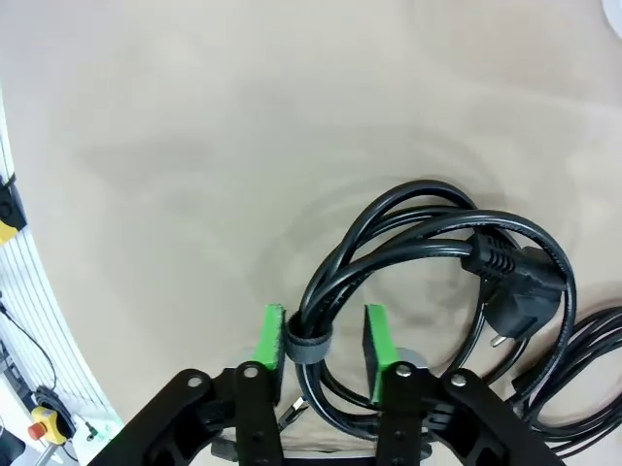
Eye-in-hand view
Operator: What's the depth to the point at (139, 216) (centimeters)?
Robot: Looks like 19.0 centimeters.
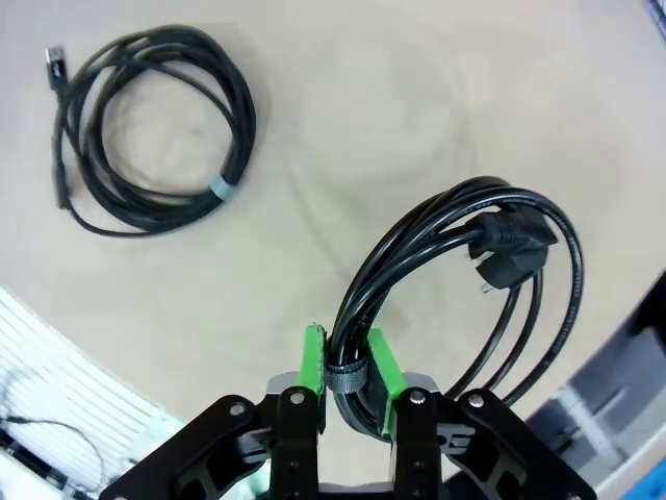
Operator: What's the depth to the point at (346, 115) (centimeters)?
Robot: Looks like 23.6 centimeters.
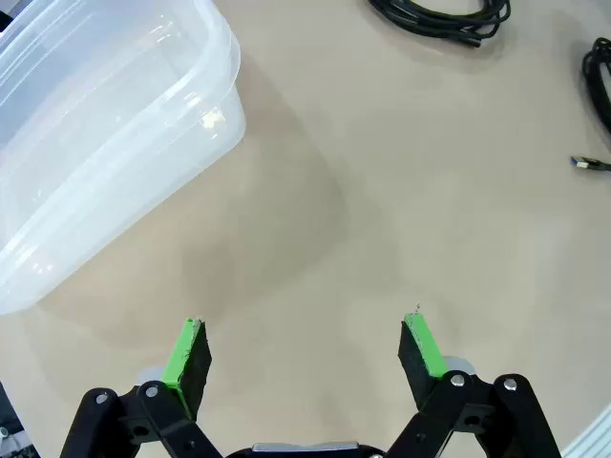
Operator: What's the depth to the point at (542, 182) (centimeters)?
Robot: Looks like 23.0 centimeters.
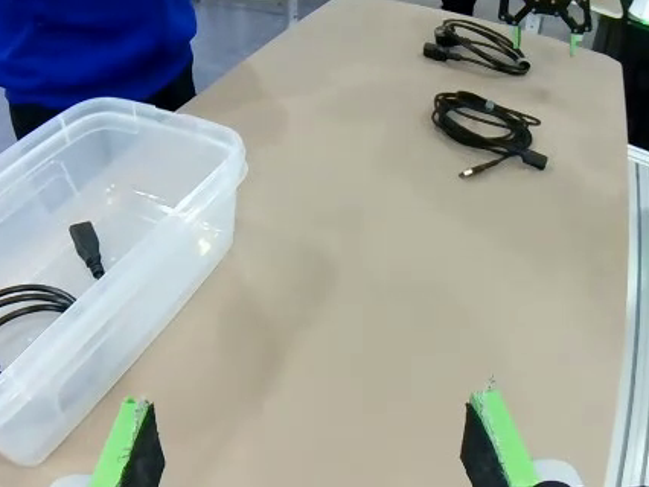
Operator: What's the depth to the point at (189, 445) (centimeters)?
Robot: Looks like 37.8 centimeters.
